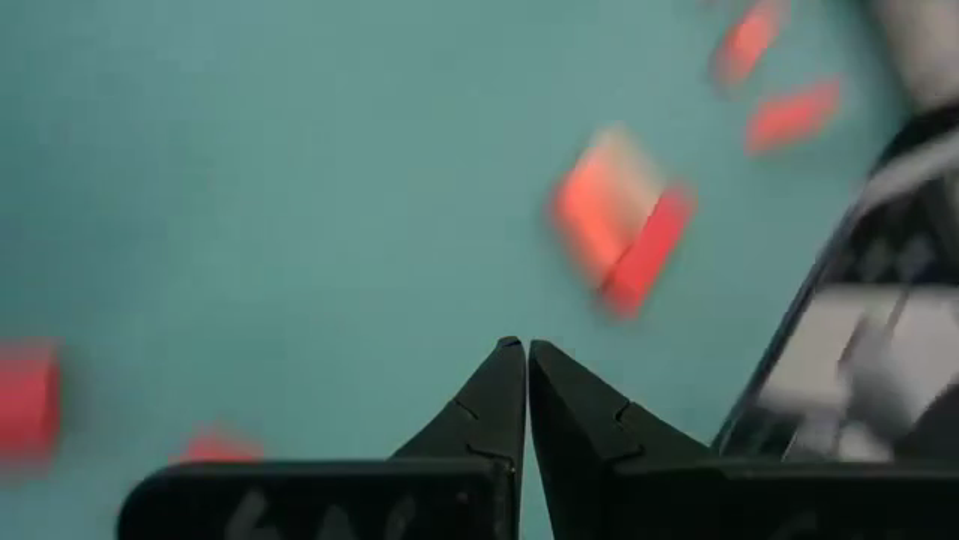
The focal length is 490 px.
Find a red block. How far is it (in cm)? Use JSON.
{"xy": [27, 357], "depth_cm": 17.6}
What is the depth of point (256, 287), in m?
0.211
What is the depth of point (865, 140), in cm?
45.1
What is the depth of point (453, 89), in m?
0.252
